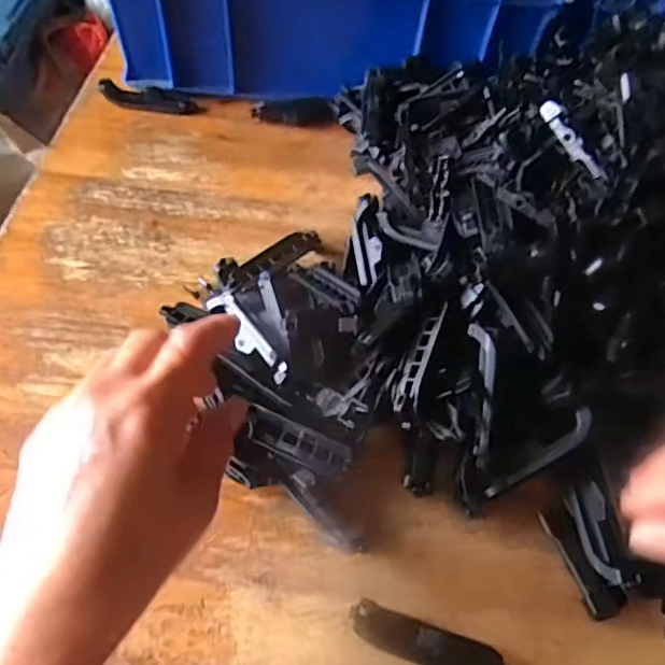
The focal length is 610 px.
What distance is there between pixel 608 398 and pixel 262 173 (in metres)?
0.291

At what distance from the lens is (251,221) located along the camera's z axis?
0.434 metres

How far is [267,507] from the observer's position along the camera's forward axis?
12.35 inches

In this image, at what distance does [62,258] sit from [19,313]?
4.9cm

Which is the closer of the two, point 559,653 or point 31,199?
point 559,653

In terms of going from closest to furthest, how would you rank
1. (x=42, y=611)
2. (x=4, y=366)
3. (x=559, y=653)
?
(x=42, y=611) → (x=559, y=653) → (x=4, y=366)

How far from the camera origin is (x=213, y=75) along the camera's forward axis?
19.37 inches

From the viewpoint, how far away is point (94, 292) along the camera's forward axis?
1.269 ft

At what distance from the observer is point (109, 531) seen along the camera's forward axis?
0.190m

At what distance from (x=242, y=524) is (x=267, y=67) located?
0.361 meters

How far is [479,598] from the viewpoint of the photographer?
0.299 metres

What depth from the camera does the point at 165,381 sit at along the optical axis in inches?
8.35

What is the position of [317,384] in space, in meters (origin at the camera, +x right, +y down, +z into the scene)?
(-0.008, 0.030, 0.343)

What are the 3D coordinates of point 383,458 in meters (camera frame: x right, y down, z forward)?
(0.028, 0.069, 0.332)

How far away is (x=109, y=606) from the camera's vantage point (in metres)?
0.191

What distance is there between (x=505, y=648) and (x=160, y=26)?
470mm

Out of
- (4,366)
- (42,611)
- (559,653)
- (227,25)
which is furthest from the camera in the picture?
(227,25)

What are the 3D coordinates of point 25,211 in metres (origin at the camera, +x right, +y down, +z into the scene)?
(-0.214, -0.084, 0.422)

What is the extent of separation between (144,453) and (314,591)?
0.454ft

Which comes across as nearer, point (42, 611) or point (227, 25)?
point (42, 611)

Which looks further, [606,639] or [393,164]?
[393,164]

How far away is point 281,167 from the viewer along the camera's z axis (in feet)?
1.527

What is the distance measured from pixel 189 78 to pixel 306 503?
0.362 meters
